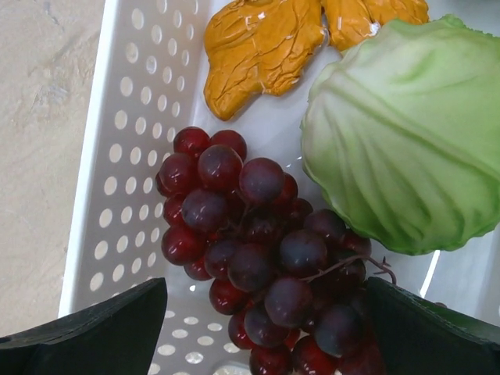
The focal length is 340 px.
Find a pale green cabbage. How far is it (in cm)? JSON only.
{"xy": [426, 124], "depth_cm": 11.3}
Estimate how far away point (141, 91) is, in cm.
16.1
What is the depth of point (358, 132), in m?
0.124
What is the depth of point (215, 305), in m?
0.166
